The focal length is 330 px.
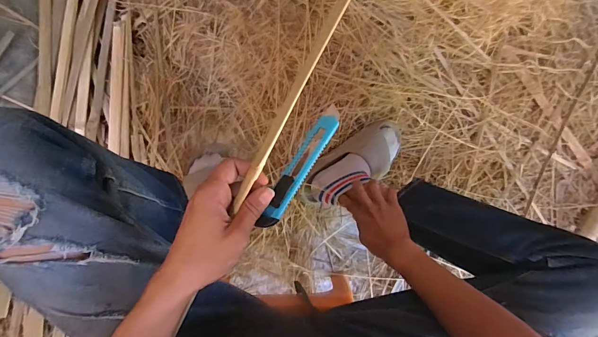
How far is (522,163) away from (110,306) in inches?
35.81

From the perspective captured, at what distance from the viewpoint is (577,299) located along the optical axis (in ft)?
1.47

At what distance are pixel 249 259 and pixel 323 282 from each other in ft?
0.61

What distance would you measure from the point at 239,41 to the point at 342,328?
0.58m

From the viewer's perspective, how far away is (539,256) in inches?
19.16

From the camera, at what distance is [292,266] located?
754 mm

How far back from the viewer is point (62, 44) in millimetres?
713

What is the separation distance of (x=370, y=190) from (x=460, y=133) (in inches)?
12.83

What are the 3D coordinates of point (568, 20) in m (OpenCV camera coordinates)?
(0.699, -0.383, 0.855)

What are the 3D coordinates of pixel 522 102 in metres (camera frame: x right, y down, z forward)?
(0.563, -0.166, 0.830)

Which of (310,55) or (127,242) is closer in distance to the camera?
(127,242)

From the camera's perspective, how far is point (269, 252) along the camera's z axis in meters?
0.79

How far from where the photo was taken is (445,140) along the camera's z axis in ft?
2.69

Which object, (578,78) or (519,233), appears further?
(578,78)

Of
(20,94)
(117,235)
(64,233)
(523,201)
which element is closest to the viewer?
(64,233)

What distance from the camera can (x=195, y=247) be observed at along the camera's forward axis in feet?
0.97

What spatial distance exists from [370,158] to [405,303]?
0.31 metres

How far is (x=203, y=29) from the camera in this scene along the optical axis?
739 millimetres

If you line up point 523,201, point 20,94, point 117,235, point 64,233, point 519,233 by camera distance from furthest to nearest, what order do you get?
point 523,201, point 20,94, point 519,233, point 117,235, point 64,233

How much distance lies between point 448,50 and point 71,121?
86.1 cm

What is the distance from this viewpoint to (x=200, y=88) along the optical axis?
2.592ft

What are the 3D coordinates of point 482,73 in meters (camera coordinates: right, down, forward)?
(0.447, -0.232, 0.803)

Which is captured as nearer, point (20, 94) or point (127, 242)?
point (127, 242)
